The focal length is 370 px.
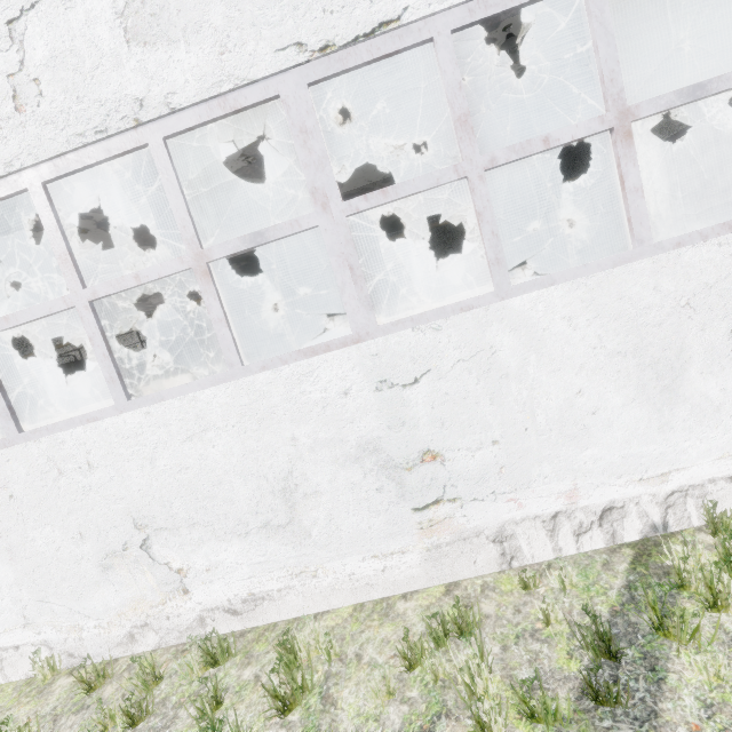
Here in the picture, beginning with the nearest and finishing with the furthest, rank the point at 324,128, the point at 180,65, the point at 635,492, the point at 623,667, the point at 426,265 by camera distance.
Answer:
1. the point at 623,667
2. the point at 180,65
3. the point at 635,492
4. the point at 324,128
5. the point at 426,265

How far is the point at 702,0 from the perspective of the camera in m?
7.37

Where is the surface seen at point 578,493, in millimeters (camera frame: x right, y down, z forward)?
(2123, 1276, 3662)

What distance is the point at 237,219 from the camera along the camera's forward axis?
1155 cm

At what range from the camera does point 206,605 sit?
4.09 metres

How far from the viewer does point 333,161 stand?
9.58 meters

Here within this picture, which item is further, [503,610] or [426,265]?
[426,265]

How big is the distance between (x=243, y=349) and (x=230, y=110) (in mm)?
7595

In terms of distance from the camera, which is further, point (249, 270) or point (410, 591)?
point (249, 270)

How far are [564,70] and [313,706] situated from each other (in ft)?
40.0

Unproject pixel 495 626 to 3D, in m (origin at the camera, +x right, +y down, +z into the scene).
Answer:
(1.15, 2.30, 3.24)

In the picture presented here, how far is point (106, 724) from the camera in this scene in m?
3.44

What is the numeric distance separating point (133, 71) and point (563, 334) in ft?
15.1

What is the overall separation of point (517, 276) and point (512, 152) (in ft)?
44.8

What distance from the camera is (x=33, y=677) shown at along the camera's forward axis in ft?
14.3

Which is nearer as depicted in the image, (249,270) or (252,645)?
(252,645)

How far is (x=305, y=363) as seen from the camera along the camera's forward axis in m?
3.61

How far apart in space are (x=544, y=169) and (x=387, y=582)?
1895cm

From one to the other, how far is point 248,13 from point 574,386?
4440 millimetres

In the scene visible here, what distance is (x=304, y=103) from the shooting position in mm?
3287

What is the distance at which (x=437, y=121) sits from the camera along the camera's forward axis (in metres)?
9.11

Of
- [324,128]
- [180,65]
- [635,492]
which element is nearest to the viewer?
[180,65]

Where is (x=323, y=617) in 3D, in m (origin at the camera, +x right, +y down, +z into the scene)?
(-0.46, 2.70, 3.93)
